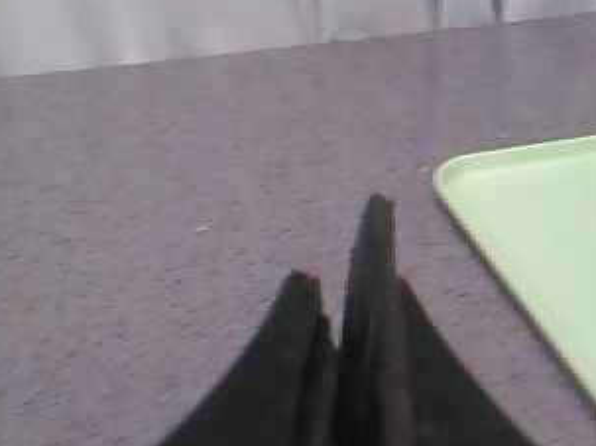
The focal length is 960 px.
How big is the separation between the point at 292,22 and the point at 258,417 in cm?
74.5

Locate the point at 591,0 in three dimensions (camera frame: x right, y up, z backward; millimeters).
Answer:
(270, 204, -863)

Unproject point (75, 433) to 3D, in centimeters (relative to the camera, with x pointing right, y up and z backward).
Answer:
(-9.7, -9.2, -44.6)

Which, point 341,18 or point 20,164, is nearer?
point 20,164

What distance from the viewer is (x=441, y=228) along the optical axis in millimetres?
569

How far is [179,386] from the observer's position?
1.532 feet

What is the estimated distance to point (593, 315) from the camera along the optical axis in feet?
1.627

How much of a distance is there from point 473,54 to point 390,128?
0.158 meters

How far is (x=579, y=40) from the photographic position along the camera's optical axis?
0.814 meters

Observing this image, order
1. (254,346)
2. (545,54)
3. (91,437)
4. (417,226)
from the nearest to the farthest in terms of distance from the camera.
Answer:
(254,346) < (91,437) < (417,226) < (545,54)

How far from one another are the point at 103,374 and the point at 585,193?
12.18 inches

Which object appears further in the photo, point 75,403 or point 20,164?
point 20,164

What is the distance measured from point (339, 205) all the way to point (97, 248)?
14.5 cm

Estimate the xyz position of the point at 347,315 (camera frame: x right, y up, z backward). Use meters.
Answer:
(0.006, -0.012, -0.127)

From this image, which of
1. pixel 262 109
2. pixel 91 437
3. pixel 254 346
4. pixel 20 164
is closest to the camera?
pixel 254 346

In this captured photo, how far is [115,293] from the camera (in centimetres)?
52.9

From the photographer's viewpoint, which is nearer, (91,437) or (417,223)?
(91,437)

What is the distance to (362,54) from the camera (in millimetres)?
801

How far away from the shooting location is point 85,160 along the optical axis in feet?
2.154

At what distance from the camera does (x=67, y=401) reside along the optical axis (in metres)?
0.462

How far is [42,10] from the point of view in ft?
2.482

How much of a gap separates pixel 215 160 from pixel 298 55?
18.7cm

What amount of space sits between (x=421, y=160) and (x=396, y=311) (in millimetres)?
542
